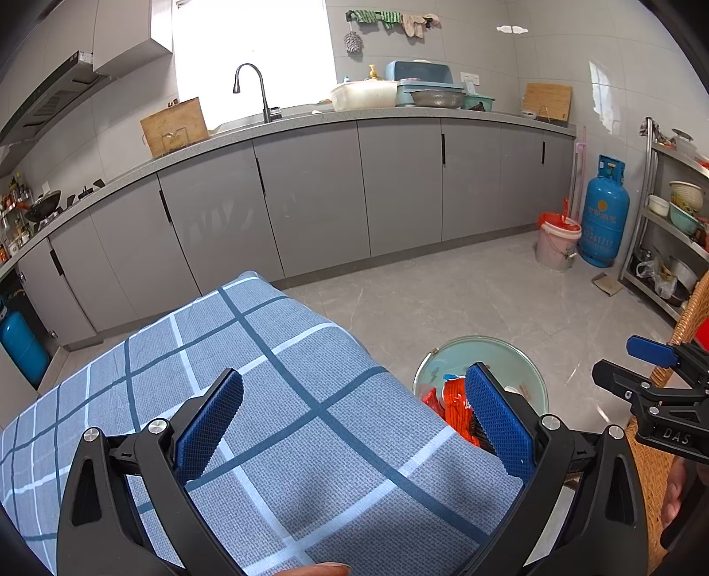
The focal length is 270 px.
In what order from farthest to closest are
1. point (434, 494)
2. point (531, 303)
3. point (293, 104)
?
point (293, 104), point (531, 303), point (434, 494)

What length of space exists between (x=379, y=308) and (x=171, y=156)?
42.20 inches

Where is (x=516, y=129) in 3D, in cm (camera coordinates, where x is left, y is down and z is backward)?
(-90.9, -89.5, -111.4)

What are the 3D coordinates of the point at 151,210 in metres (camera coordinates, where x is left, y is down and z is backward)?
(0.843, -0.340, -0.895)

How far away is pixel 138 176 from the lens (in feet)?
2.605

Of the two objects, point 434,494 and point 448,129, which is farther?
point 448,129

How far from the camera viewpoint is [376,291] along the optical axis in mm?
1232

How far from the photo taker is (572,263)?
3.832 ft

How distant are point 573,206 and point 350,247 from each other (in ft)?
5.360

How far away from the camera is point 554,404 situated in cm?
64.0

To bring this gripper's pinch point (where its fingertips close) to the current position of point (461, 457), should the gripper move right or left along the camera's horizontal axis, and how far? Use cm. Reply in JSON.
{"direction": "right", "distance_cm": 9.5}

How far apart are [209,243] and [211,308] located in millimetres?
786

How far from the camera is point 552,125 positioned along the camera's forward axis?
112.3cm

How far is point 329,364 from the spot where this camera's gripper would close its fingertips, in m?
0.181

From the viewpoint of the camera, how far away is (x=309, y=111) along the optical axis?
4.317ft

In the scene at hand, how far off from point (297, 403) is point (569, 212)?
7.014 feet

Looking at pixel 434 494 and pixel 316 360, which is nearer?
pixel 434 494

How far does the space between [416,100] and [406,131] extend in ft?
0.736

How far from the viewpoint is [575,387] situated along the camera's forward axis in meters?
0.657

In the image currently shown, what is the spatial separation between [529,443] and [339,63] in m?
1.796

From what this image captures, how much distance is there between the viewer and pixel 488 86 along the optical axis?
4.687ft

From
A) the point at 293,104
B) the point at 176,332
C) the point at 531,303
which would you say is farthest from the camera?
the point at 293,104

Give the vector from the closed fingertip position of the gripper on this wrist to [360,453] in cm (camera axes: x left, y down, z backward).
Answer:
(-0.8, 10.9, -8.2)

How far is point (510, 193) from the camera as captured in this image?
1336 mm

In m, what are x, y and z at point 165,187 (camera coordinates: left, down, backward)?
(0.757, -0.422, -0.872)

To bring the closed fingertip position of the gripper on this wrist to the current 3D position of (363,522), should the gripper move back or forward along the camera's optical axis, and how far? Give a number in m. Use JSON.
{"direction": "forward", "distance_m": 0.027}
